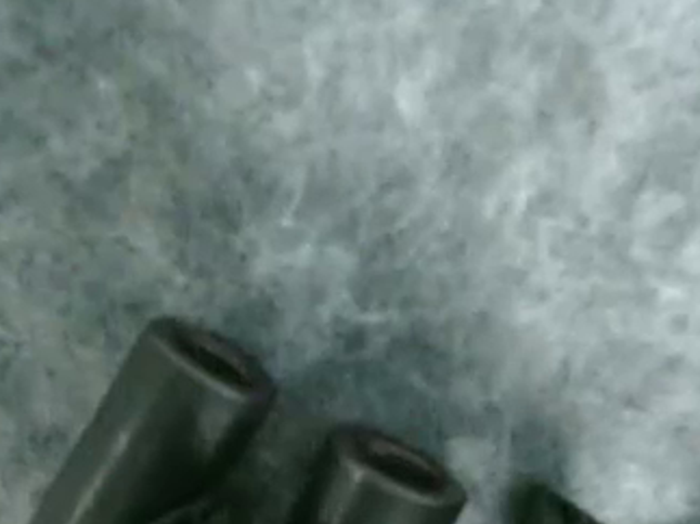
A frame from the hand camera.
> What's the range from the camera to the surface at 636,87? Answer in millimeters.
88 mm
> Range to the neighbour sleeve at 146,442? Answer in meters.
0.086 m
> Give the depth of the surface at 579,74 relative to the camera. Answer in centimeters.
8.8 cm
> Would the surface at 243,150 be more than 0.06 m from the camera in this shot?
yes
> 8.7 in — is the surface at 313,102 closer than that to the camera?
yes
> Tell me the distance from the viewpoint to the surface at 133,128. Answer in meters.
0.094 m
